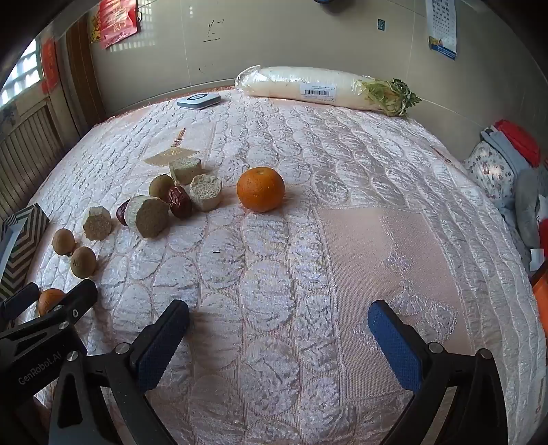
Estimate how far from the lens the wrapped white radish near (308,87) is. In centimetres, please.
Depth: 27.7 cm.

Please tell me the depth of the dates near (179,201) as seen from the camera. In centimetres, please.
About 14.3 cm from the camera.

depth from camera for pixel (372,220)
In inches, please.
It's roughly 5.8 in from the lens.

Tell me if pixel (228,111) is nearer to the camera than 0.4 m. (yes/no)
Yes

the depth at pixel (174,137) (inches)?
Around 9.6 in.

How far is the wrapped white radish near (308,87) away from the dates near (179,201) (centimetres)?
It's about 29.3 cm.

